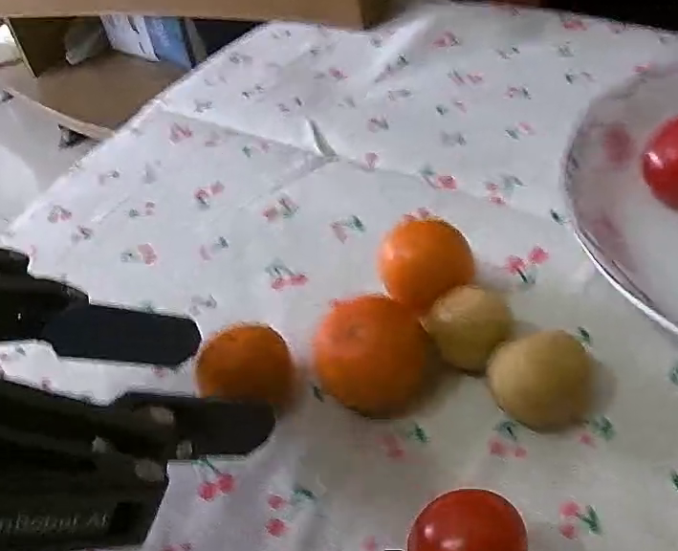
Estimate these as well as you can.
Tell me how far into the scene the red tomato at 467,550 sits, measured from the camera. around 130 millimeters
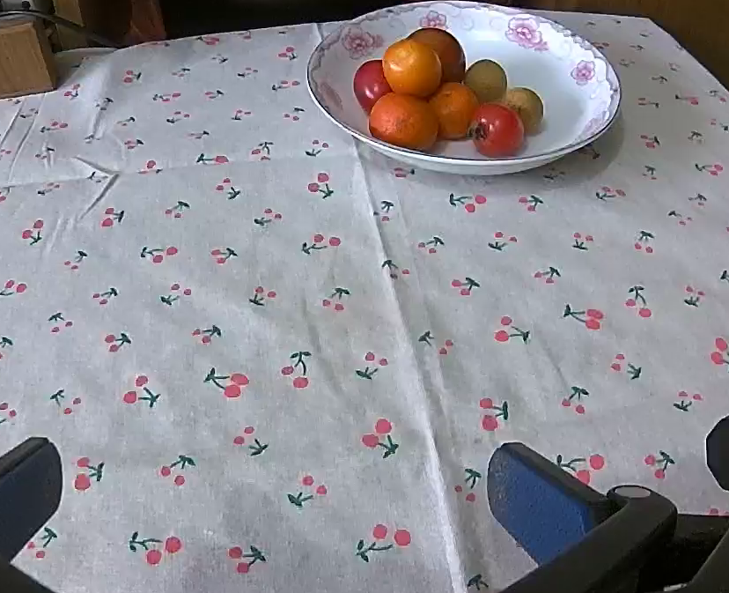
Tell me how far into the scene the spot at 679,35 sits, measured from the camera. around 523 millimeters
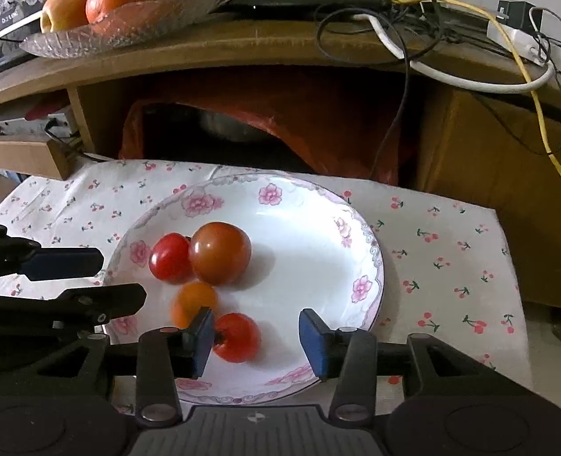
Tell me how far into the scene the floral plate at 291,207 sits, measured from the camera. around 262 millimeters
